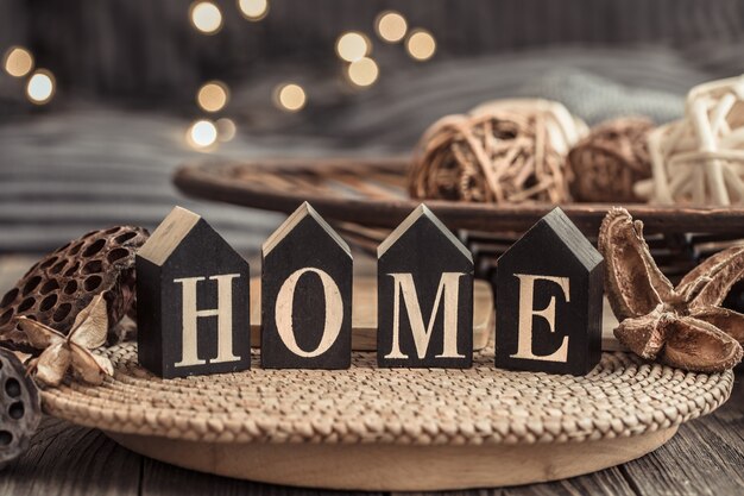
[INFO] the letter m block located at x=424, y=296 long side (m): 0.085
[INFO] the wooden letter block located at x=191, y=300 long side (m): 0.087
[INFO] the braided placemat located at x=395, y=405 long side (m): 0.334
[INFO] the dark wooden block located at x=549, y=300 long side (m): 0.086
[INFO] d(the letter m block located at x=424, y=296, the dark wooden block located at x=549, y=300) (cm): 6.6
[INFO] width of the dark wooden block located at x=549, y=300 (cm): 5.6
